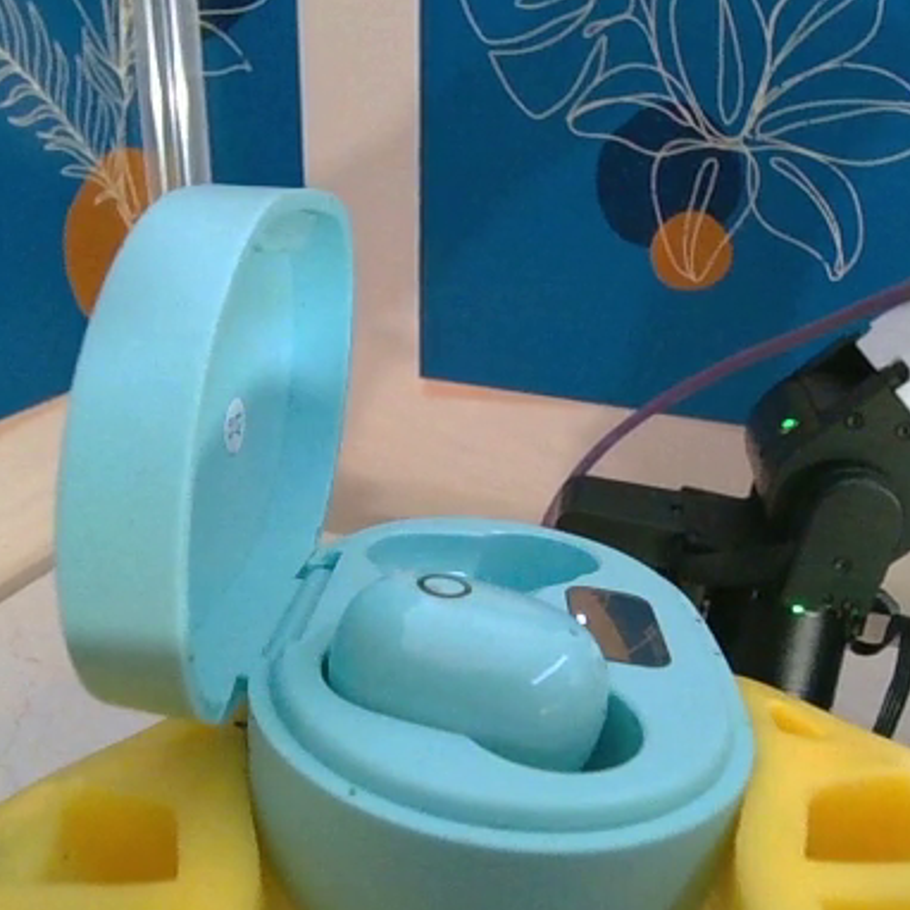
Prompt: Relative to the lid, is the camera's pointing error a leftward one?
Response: no

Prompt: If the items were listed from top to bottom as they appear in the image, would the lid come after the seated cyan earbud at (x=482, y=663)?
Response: no

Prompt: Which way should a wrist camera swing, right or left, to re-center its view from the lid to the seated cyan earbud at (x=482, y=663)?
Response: right

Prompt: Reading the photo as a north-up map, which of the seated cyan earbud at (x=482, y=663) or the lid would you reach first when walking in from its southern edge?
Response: the seated cyan earbud

